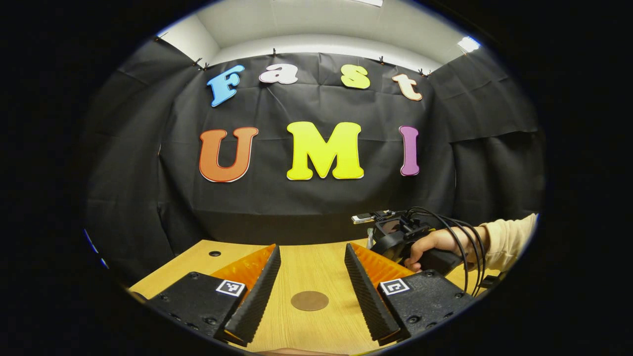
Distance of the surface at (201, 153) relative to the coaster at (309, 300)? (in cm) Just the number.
77.3
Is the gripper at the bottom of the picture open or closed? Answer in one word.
Open
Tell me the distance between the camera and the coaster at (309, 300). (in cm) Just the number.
28.7
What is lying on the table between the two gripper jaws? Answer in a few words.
A round brown disc, like a coaster
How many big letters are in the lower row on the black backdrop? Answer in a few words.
Three letters
